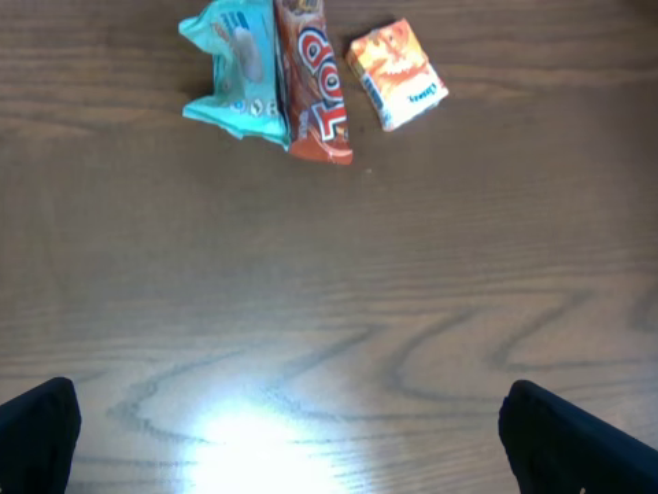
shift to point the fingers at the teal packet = left: 0.040 metres and up: 0.071 metres
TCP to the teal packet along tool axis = 0.282 metres
